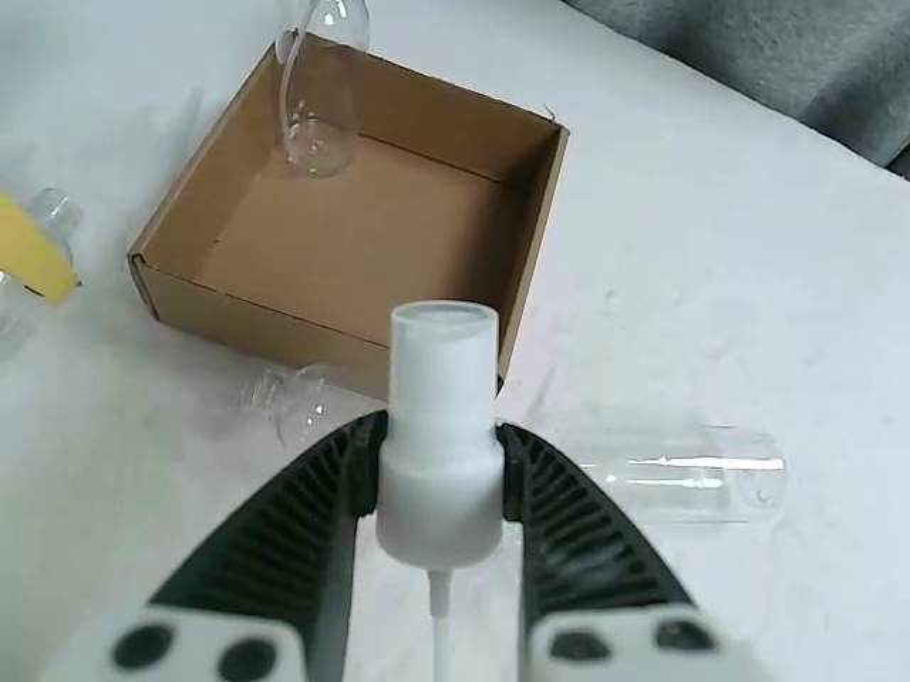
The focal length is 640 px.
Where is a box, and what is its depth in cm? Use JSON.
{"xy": [185, 284], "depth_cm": 25.2}
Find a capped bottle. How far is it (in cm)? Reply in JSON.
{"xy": [320, 107], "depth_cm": 32.2}
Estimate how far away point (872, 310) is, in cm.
36.8
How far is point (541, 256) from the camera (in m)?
0.35
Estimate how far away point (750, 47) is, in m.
0.42
